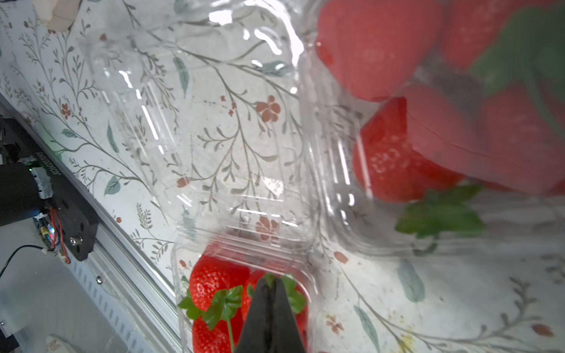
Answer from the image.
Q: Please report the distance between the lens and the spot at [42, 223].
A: I'd estimate 256 millimeters.
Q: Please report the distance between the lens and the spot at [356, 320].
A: I'd estimate 139 millimeters.
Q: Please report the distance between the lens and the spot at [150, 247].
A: I'd estimate 206 millimeters.
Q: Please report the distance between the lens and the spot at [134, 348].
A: I'd estimate 254 millimeters.
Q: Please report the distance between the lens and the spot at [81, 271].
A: I'd estimate 269 millimeters.
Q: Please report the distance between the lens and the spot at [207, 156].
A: I'd estimate 157 millimeters.
